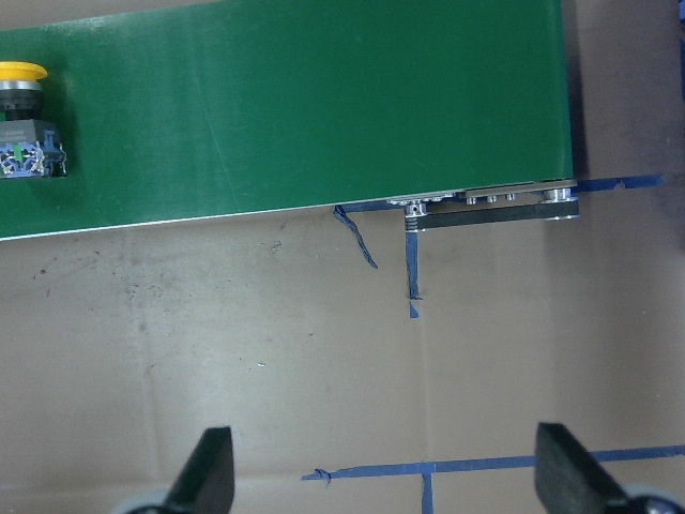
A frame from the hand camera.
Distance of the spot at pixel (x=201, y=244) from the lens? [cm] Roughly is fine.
44 centimeters
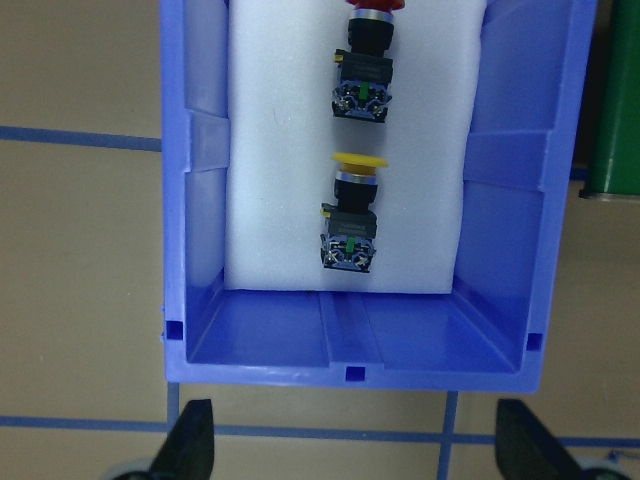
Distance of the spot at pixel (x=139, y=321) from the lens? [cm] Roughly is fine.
38 centimeters
